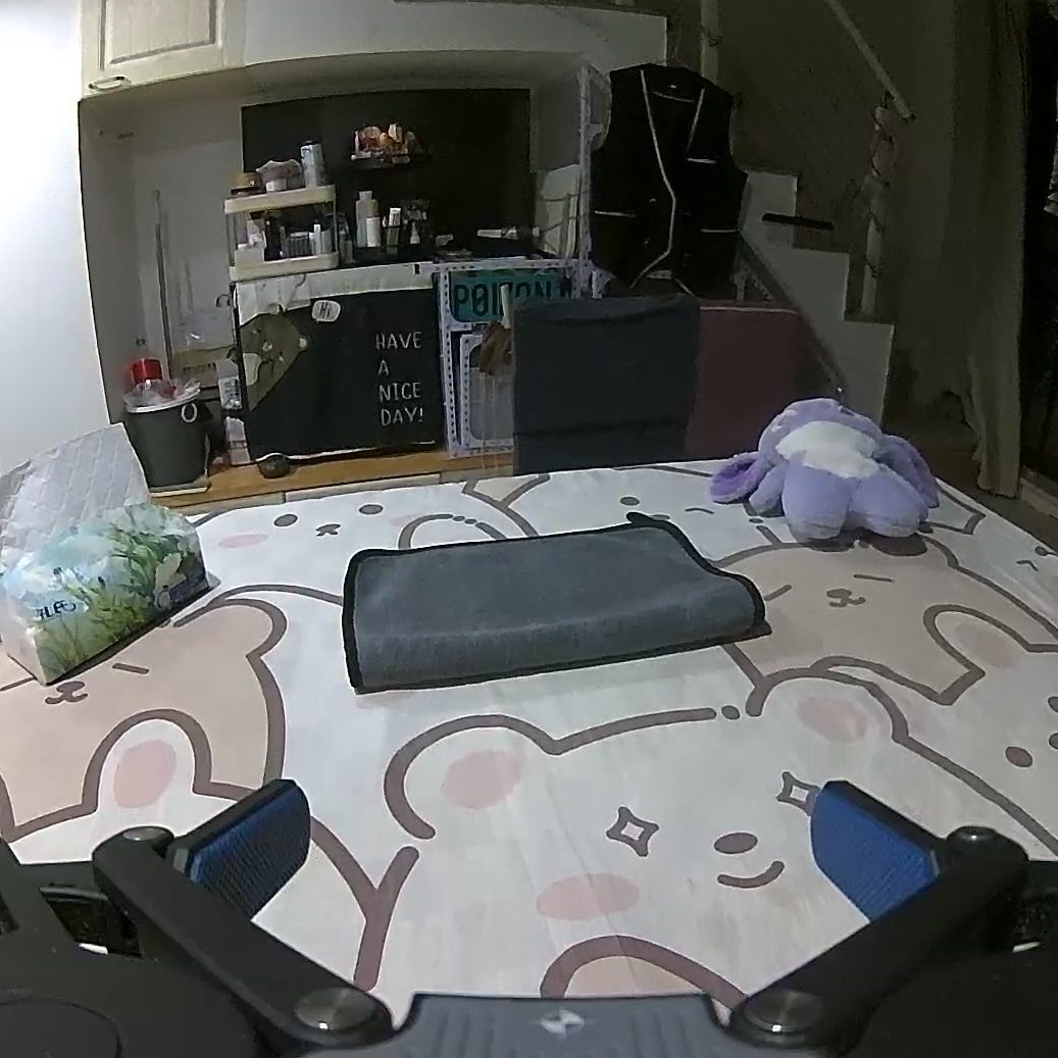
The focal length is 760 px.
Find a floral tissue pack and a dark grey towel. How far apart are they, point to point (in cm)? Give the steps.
Floral tissue pack: at (100, 562), depth ~ 50.8 cm
Dark grey towel: at (457, 613), depth ~ 56.0 cm
Gap across the image ~ 27.9 cm
Depth gap = 56.0 - 50.8 = 5.2 cm
Distance = sqrt(gap across the image**2 + depth gap**2) = sqrt(27.9**2 + 5.2**2) = 28.4 cm
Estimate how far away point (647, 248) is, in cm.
207.4
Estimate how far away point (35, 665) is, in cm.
48.2
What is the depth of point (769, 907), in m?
0.350
